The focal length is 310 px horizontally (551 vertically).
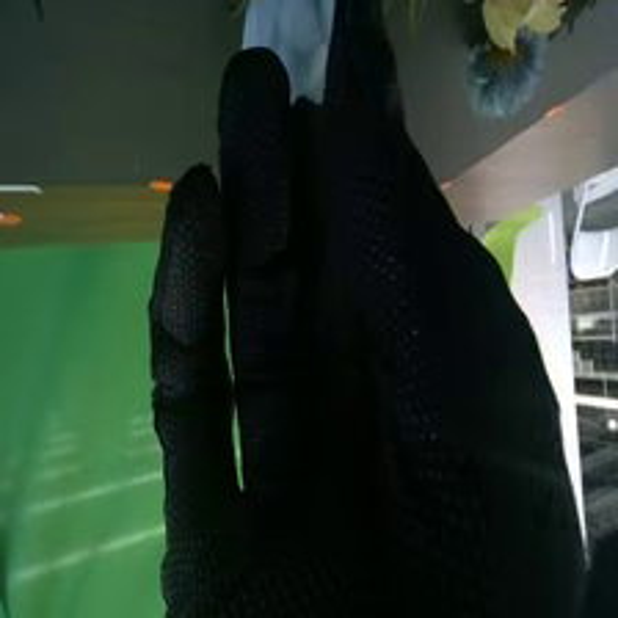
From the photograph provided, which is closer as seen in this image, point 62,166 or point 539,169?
point 62,166

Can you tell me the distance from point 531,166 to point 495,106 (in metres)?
0.243

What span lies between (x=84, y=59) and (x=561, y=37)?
26.6cm

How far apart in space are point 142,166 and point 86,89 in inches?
2.72

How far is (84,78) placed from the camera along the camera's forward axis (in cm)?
16.2

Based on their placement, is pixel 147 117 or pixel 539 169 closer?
pixel 147 117

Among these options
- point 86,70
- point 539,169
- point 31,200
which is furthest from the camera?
point 539,169

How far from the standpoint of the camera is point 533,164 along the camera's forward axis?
34.9 centimetres

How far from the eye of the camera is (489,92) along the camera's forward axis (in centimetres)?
16.5

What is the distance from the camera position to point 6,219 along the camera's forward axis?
10.40 inches

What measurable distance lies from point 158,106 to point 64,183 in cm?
10.4

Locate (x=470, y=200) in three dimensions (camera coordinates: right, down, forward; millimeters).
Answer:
(212, -80, 415)

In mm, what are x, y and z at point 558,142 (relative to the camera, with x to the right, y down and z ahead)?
(249, -93, 311)

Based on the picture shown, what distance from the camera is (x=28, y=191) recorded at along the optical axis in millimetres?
234

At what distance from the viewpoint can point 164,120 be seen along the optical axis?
0.659ft

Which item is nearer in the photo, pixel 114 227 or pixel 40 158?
pixel 40 158

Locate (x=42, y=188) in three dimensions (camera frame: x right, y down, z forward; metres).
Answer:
(-0.205, -0.051, 0.235)

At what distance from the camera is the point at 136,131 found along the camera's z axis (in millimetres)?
203

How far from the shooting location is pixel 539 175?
383mm

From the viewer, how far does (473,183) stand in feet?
1.216

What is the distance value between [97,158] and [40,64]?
0.225 ft

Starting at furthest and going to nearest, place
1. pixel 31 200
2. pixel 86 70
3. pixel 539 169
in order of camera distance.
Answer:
pixel 539 169
pixel 31 200
pixel 86 70

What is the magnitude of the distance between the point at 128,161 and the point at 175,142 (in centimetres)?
3.9
